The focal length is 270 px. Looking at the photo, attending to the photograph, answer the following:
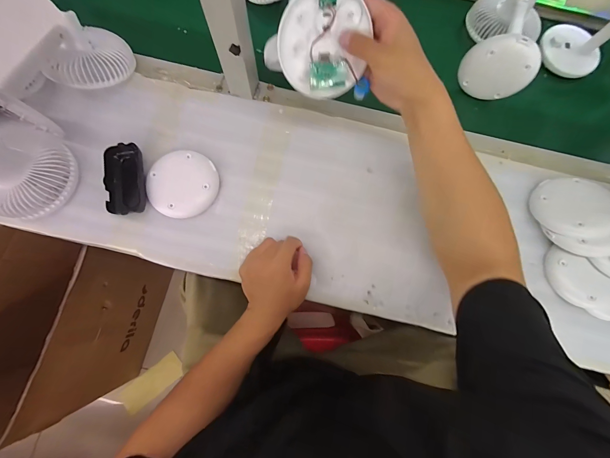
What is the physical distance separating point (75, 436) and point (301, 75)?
5.412ft

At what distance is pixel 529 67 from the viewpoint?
0.416 metres

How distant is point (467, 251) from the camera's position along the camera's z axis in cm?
32.0

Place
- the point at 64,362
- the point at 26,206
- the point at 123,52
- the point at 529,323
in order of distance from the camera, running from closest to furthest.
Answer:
the point at 529,323, the point at 26,206, the point at 123,52, the point at 64,362

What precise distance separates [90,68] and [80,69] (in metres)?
0.013

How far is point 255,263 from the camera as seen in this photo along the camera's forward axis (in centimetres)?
37.9

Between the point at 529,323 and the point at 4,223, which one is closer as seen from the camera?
the point at 529,323

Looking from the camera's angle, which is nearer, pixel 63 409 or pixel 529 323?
pixel 529 323

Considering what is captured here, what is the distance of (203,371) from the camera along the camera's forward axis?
13.87 inches

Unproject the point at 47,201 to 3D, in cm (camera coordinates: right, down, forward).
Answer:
(-38.7, -4.2, 40.6)

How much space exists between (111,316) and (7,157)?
23.95 inches

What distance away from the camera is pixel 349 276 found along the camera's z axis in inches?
16.21

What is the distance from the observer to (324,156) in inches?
17.64

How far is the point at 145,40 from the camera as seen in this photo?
71.4 centimetres

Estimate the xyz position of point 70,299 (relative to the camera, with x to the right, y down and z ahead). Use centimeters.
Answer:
(-56.0, 16.8, 64.3)

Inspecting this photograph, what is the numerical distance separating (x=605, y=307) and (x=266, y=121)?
0.581 metres

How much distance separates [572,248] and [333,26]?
459 millimetres

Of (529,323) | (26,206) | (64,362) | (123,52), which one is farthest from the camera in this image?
(64,362)

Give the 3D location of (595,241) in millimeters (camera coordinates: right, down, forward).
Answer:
(420, 19, 390)

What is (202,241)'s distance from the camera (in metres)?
0.430

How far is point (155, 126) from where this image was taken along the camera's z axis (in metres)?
0.455

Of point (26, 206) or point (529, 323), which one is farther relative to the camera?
point (26, 206)

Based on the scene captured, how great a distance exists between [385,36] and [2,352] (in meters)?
1.335
